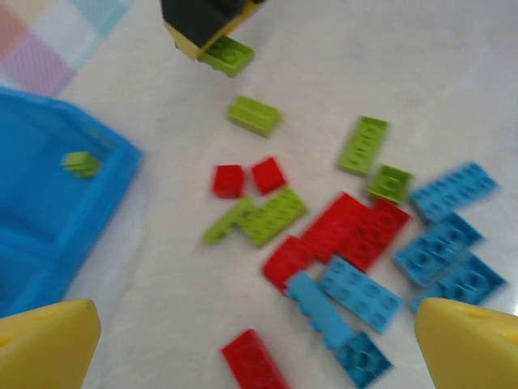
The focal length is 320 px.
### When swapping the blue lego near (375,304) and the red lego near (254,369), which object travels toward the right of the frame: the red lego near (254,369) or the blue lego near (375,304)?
the red lego

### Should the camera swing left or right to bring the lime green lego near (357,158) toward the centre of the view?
right

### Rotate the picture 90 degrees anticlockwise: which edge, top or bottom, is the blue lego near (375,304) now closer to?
top

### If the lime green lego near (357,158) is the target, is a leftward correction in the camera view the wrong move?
yes

